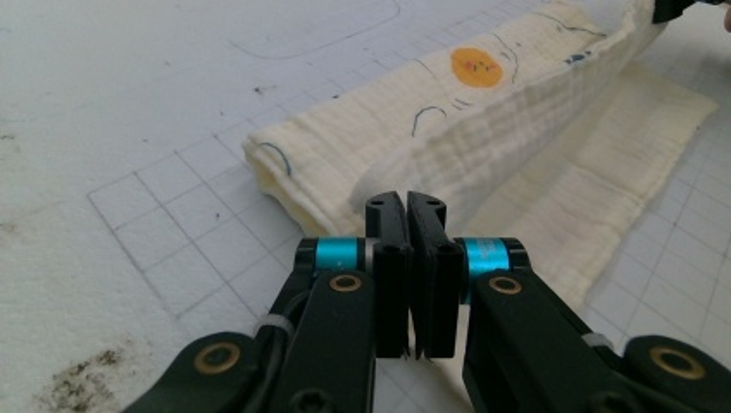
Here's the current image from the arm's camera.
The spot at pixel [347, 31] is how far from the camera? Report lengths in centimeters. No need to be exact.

27

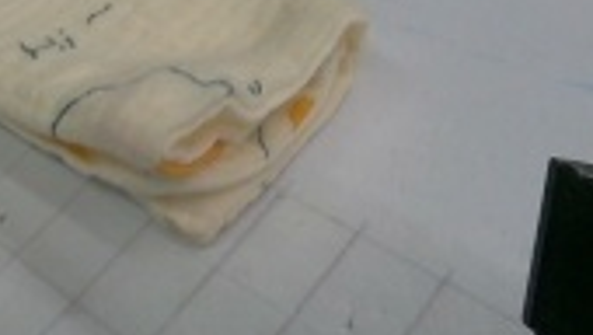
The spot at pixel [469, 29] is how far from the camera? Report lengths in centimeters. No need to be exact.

20

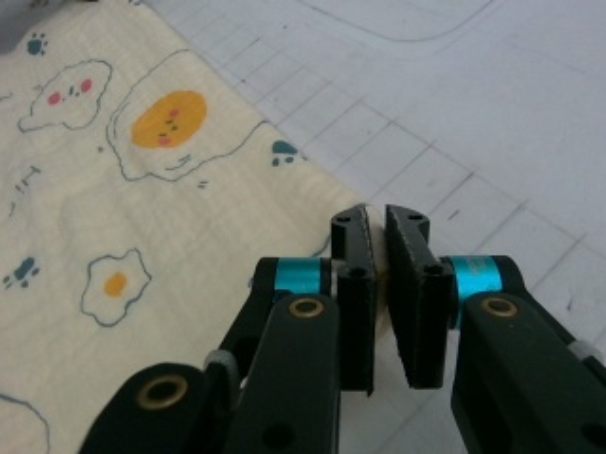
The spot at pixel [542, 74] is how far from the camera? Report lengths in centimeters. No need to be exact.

15

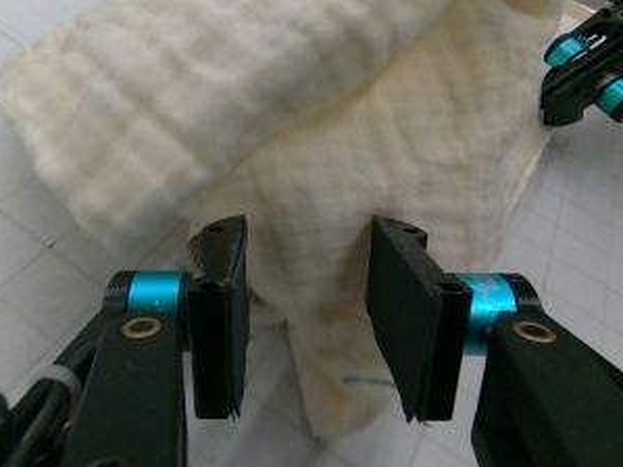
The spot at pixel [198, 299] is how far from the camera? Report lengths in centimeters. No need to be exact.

7

